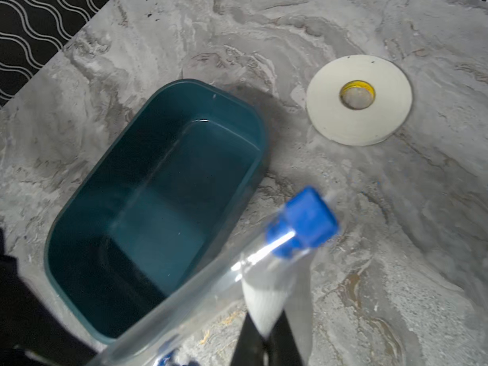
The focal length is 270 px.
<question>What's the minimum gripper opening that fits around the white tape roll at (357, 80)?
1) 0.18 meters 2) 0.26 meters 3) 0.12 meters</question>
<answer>3)</answer>
